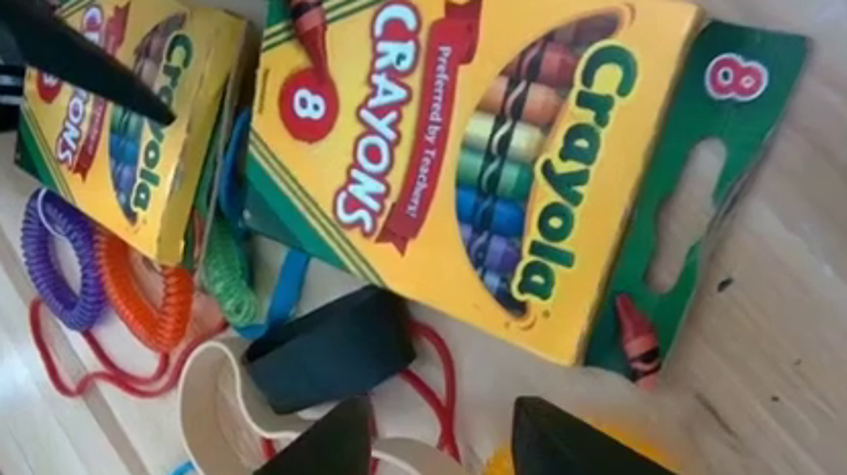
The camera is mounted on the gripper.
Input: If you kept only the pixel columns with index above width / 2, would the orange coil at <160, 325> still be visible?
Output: no
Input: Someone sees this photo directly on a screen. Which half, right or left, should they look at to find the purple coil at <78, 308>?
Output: left
